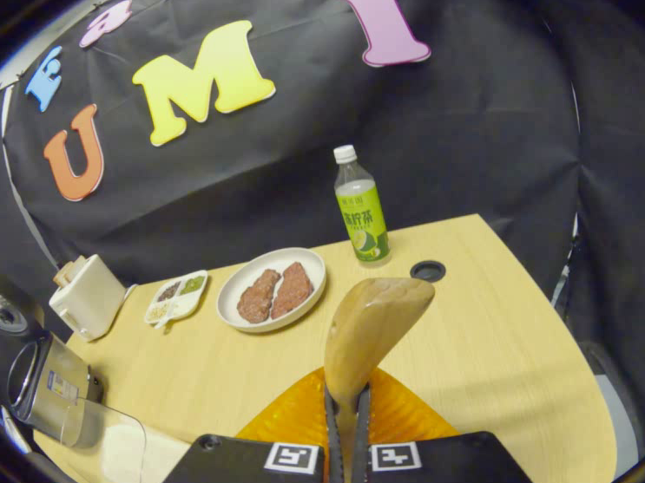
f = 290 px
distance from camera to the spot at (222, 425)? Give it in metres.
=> The camera is 0.254 metres from the spot at (222, 425).
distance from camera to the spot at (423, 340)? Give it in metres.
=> The camera is 0.294 metres from the spot at (423, 340).
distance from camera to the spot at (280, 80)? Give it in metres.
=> The camera is 0.528 metres from the spot at (280, 80).
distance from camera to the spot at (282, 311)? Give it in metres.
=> The camera is 0.403 metres from the spot at (282, 311).
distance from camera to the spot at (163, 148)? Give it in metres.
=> The camera is 0.594 metres from the spot at (163, 148).
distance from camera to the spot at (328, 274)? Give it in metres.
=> The camera is 0.478 metres from the spot at (328, 274).
